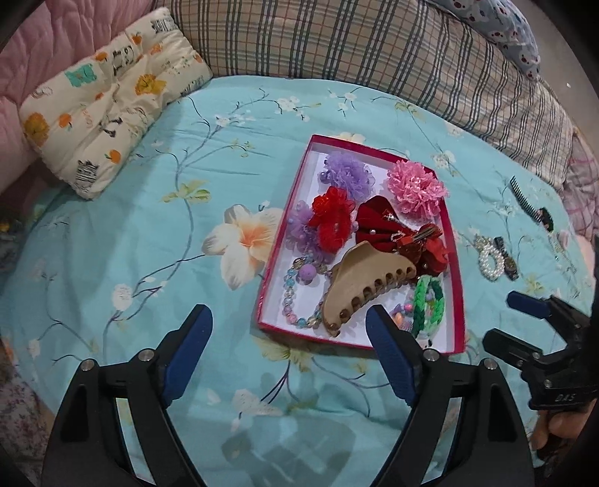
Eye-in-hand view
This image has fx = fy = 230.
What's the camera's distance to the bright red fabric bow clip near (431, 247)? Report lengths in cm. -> That's 21 cm.
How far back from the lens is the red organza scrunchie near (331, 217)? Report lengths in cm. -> Close to 21 cm.
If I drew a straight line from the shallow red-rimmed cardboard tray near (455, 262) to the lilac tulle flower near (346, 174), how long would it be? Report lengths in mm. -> Around 174 mm.
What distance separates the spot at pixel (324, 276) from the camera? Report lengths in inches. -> Somewhere near 9 in.
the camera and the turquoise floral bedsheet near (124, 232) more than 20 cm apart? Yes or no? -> yes
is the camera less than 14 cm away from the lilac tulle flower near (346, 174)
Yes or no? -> no
